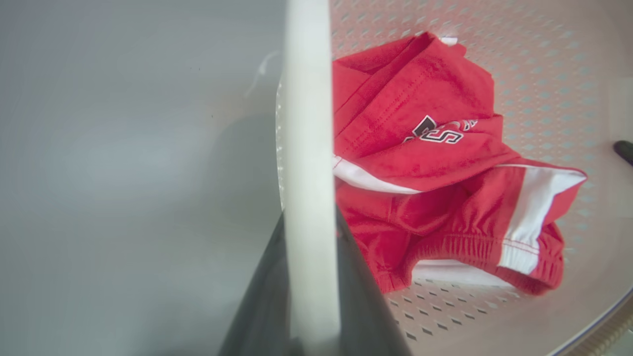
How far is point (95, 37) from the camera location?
0.192m

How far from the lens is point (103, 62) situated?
7.62 inches
